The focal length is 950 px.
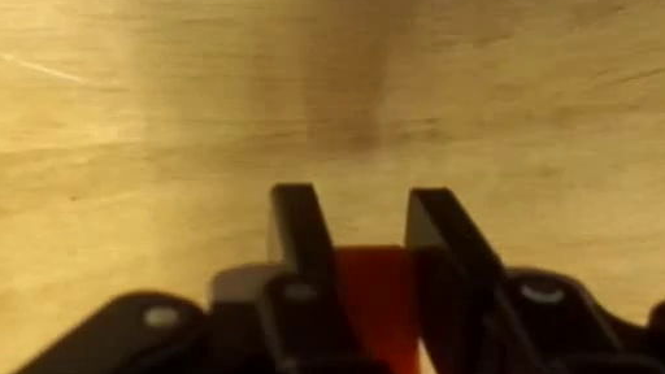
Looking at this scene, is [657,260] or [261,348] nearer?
[261,348]

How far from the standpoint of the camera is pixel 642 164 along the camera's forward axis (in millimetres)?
266

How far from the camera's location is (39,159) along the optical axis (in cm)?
25.9

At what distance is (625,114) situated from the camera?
10.24 inches

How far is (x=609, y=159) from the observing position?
0.265 meters

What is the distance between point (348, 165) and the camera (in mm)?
263

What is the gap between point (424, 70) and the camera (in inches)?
9.94

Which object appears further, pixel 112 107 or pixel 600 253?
pixel 600 253

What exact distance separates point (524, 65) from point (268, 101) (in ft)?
0.218

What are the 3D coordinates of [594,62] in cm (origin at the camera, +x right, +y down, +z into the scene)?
(6.6, -3.2, 25.4)

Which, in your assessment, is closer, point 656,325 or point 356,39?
point 656,325

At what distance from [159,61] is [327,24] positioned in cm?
4.5

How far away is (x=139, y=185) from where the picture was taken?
0.263 m

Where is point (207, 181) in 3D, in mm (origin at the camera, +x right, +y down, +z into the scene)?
(-35, -2, 263)

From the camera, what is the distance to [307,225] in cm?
15.1

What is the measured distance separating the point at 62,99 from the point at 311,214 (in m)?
0.122

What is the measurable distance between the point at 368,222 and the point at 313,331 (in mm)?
152

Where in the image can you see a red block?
(377, 295)
